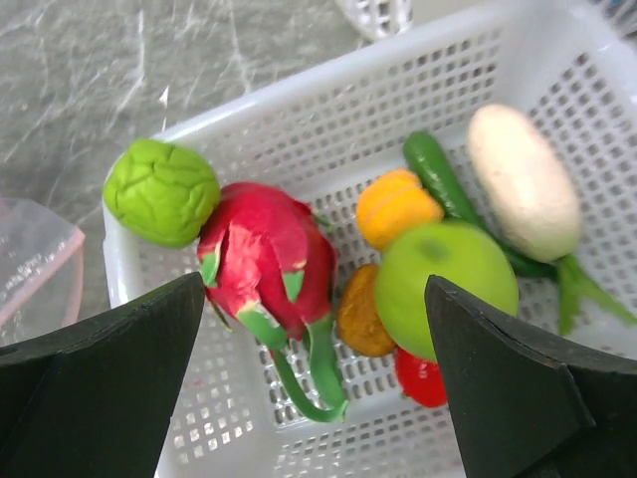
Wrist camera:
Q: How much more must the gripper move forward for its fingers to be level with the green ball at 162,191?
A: 8.6 cm
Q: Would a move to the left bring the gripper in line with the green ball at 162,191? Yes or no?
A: yes
